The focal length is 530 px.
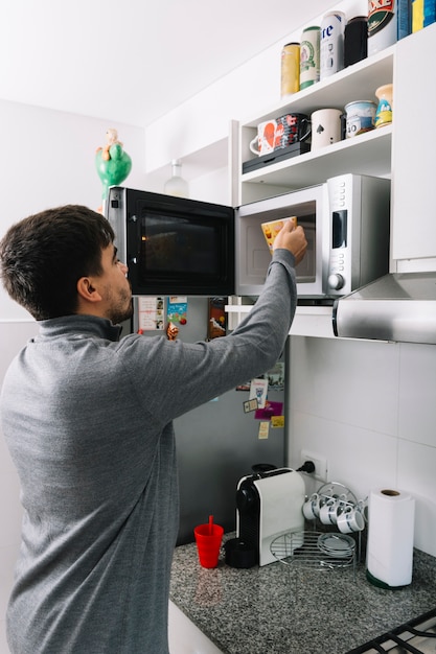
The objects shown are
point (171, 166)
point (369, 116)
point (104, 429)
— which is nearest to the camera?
point (104, 429)

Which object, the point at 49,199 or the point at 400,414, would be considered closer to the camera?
the point at 400,414

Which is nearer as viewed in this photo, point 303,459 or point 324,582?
point 324,582

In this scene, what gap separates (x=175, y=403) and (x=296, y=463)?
1084mm

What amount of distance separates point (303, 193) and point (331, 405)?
77 centimetres

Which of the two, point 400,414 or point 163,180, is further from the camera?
point 163,180

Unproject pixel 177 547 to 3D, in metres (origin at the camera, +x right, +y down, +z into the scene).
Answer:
(-0.12, 0.66, 1.59)

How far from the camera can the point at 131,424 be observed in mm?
873

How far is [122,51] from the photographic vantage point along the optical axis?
5.44ft

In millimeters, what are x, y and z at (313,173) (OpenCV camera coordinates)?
(255, -410, 1426)

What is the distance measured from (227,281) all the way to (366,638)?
2.88 feet

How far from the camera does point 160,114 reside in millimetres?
2195

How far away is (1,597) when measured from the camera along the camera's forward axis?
2.04 m

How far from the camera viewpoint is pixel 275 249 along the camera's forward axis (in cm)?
110

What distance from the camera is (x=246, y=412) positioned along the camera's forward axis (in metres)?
1.77

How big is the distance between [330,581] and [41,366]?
0.95 meters

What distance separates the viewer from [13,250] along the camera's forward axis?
0.94m

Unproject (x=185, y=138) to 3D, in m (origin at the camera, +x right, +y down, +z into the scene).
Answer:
(-0.12, -0.73, 2.05)

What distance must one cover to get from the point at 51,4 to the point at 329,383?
52.5 inches

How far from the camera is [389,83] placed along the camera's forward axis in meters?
1.15

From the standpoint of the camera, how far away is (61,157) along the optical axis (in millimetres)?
2201

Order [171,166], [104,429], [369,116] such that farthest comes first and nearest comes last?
[171,166] > [369,116] > [104,429]

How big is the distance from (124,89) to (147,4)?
58 cm
